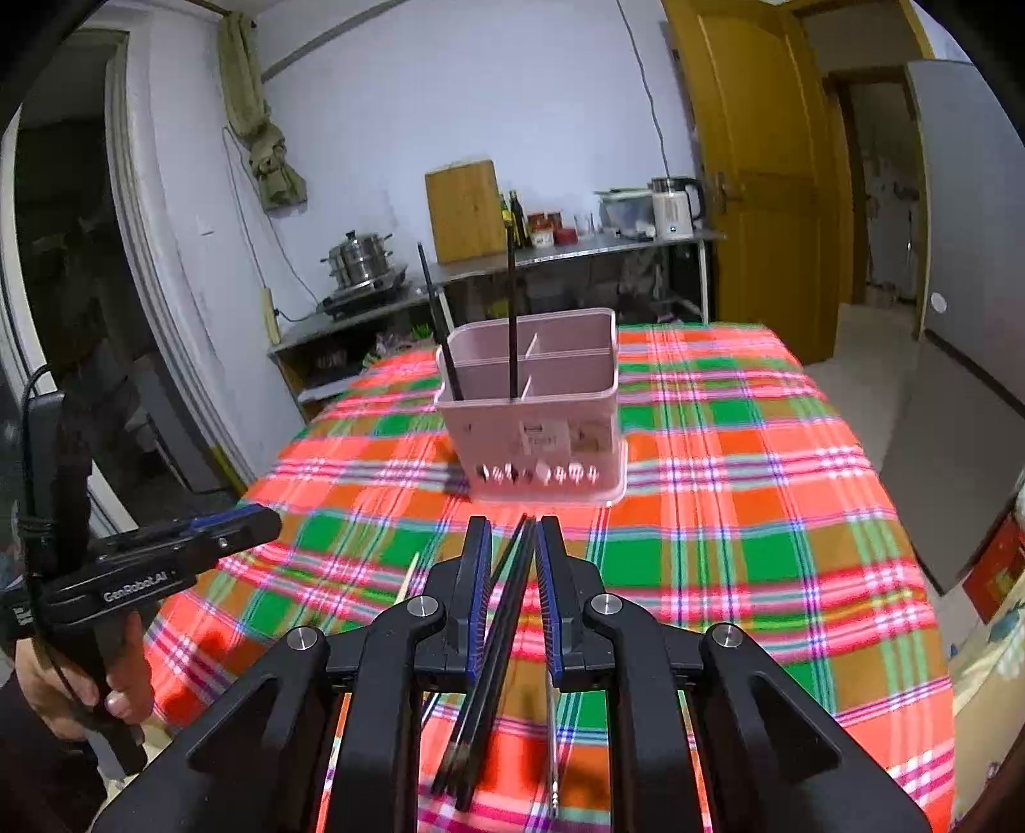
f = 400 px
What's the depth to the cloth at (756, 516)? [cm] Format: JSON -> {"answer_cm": 27.0}
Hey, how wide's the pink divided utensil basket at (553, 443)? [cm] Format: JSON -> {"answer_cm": 13.8}
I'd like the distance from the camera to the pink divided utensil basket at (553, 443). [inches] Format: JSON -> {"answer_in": 12.2}
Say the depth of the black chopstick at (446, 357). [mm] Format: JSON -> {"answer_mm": 338}
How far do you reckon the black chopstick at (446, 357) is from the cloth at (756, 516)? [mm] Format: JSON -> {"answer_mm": 295}
